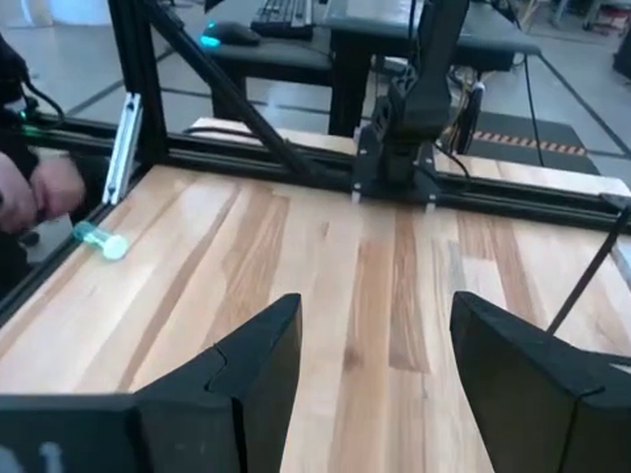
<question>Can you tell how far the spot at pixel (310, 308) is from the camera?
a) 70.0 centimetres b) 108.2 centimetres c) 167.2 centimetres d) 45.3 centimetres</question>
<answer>d) 45.3 centimetres</answer>
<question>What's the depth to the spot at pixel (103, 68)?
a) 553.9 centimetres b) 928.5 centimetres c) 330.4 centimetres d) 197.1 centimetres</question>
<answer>c) 330.4 centimetres</answer>
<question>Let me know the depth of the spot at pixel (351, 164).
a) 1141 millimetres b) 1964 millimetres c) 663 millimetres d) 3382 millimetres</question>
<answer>c) 663 millimetres</answer>
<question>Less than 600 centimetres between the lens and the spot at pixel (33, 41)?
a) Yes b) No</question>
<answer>a) Yes</answer>
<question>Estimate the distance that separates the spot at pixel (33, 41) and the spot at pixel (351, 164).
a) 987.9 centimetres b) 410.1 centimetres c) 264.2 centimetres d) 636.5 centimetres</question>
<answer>b) 410.1 centimetres</answer>
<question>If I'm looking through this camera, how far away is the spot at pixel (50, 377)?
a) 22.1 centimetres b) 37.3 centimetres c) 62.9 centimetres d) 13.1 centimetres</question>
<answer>b) 37.3 centimetres</answer>
